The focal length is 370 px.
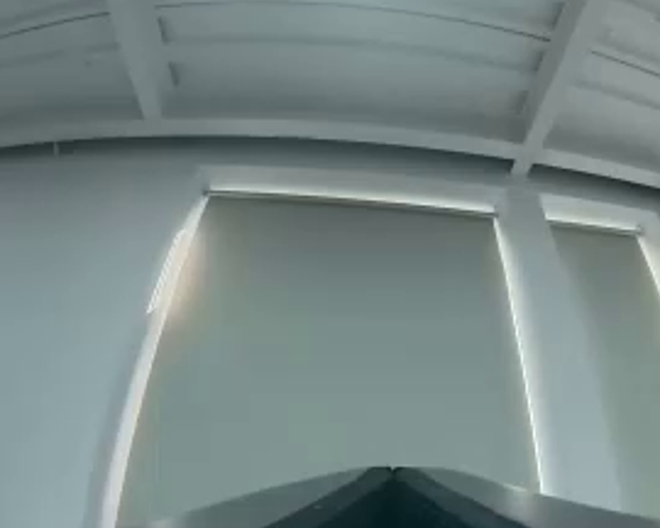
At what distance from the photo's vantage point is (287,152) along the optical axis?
1916 mm

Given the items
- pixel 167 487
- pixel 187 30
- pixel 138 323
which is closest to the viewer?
pixel 167 487

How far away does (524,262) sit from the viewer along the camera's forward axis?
5.032 ft

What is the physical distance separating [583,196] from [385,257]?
1.235 m

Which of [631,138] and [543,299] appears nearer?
[543,299]

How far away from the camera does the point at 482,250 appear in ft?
5.825

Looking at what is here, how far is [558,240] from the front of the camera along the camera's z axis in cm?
181.7

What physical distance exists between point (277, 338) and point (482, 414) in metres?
0.878

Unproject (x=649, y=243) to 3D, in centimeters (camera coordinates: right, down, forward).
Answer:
(195.0, -16.1, 175.9)

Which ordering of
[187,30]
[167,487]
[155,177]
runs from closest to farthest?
[167,487] < [187,30] < [155,177]

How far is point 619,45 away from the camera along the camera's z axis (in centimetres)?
133.6

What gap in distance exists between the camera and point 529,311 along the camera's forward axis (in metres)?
1.437

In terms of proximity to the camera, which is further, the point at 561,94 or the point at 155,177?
the point at 155,177

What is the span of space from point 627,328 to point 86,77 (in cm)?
315.9

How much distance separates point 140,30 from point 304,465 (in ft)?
6.325

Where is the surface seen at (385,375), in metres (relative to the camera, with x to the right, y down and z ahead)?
(0.208, 0.438, 1.395)

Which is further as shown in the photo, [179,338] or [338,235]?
[338,235]

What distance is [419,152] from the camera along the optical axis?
192.2 cm

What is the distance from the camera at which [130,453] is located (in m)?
1.218

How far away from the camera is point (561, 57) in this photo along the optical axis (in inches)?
52.26

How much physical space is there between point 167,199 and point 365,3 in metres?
1.257

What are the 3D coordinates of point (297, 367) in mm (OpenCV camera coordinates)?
(-135, 404, 1420)

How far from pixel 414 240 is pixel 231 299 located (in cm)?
91.2
